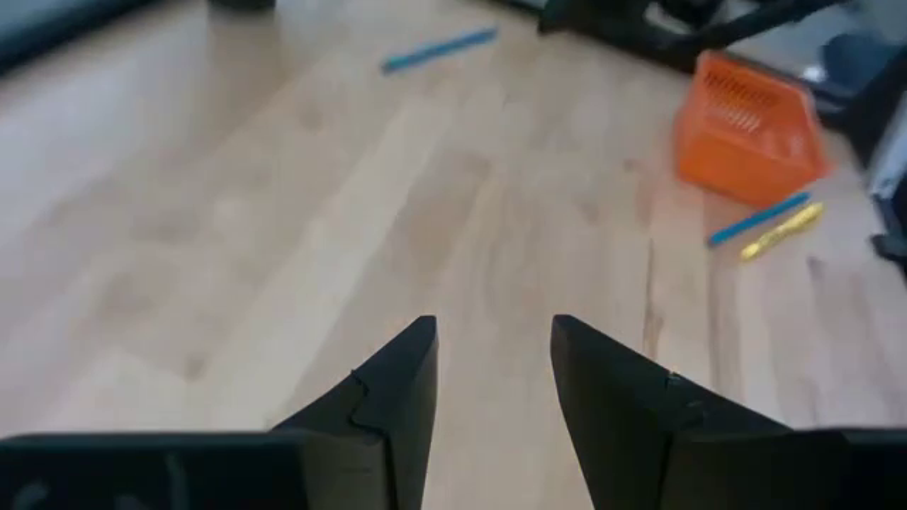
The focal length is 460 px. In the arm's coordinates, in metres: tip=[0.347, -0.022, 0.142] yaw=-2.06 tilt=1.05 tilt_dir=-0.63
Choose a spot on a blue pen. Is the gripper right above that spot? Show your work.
Blue pen: pixel (754, 220)
Where the gripper would land: (407, 486)
Gap right in the picture ≈ 0.290 m
Gap up in the picture ≈ 0.228 m
Picture right, in the arm's axes = (cos(yaw), sin(yaw)) = (cos(-2.06), sin(-2.06)) = (-0.470, -0.883)
Picture up, in the arm's axes = (-sin(yaw), cos(yaw)) = (0.883, -0.470)
Move = gap right * picture right + gap up * picture up = 0.290 * (-0.470, -0.883) + 0.228 * (0.883, -0.470) = (0.065, -0.363) m
New position = tip + move = (0.347, -0.022) + (0.065, -0.363) = (0.412, -0.385) m
Distance to move = sqrt(0.065^2 + (-0.363)^2) = 0.369 m
Lined up (within 0.02 m)? 0.369 >= 0.02, so no
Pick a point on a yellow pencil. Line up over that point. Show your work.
Yellow pencil: pixel (804, 218)
Where the gripper would land: (407, 486)
Gap right in the picture ≈ 0.341 m
Gap up in the picture ≈ 0.235 m
Picture right, in the arm's axes = (cos(yaw), sin(yaw)) = (cos(-2.06), sin(-2.06)) = (-0.470, -0.883)
Picture up, in the arm's axes = (-sin(yaw), cos(yaw)) = (0.883, -0.470)
Move = gap right * picture right + gap up * picture up = 0.341 * (-0.470, -0.883) + 0.235 * (0.883, -0.470) = (0.047, -0.412) m
New position = tip + move = (0.347, -0.022) + (0.047, -0.412) = (0.394, -0.434) m
Distance to move = sqrt(0.047^2 + (-0.412)^2) = 0.415 m
Already lined up (within 0.02 m)? 0.415 >= 0.02, so no
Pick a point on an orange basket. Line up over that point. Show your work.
Orange basket: pixel (734, 162)
Where the gripper would land: (407, 486)
Gap right in the picture ≈ 0.256 m
Gap up in the picture ≈ 0.259 m
Picture right, in the arm's axes = (cos(yaw), sin(yaw)) = (cos(-2.06), sin(-2.06)) = (-0.470, -0.883)
Picture up, in the arm's axes = (-sin(yaw), cos(yaw)) = (0.883, -0.470)
Move = gap right * picture right + gap up * picture up = 0.256 * (-0.470, -0.883) + 0.259 * (0.883, -0.470) = (0.108, -0.348) m
New position = tip + move = (0.347, -0.022) + (0.108, -0.348) = (0.455, -0.370) m
Distance to move = sqrt(0.108^2 + (-0.348)^2) = 0.364 m
Already lined up (within 0.02 m)? 0.364 >= 0.02, so no
